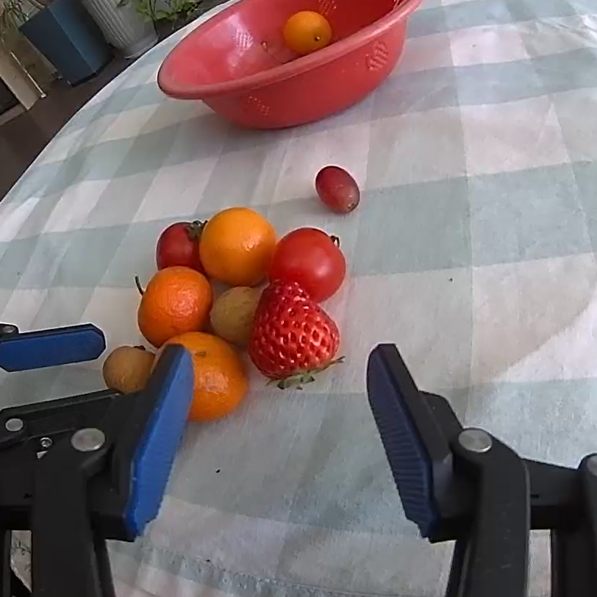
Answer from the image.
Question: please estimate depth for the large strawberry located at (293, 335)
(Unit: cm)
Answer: Approximately 15.4 centimeters

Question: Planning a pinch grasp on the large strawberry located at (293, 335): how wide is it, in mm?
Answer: Approximately 32 millimeters

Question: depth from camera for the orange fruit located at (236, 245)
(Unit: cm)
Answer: Approximately 20.2 centimeters

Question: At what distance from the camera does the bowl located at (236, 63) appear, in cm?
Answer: Approximately 35.7 centimeters

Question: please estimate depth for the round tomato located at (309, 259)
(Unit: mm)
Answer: Approximately 180 millimeters

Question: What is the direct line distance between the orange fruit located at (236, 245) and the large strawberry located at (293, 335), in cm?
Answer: Approximately 6.2 centimeters

